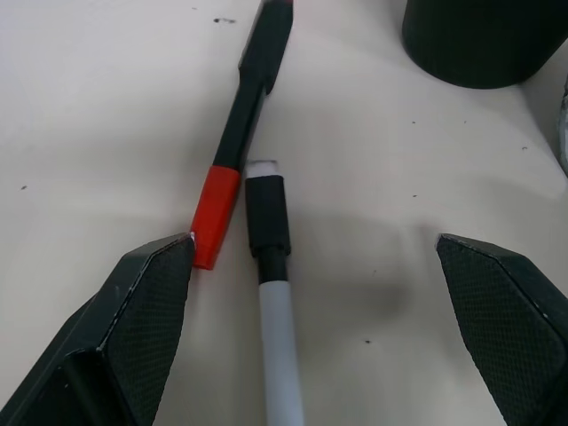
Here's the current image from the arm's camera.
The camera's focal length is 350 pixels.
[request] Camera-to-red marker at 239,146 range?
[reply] 120 mm
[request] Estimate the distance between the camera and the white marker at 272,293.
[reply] 98 mm
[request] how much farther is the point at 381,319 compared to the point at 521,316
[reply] 35 mm
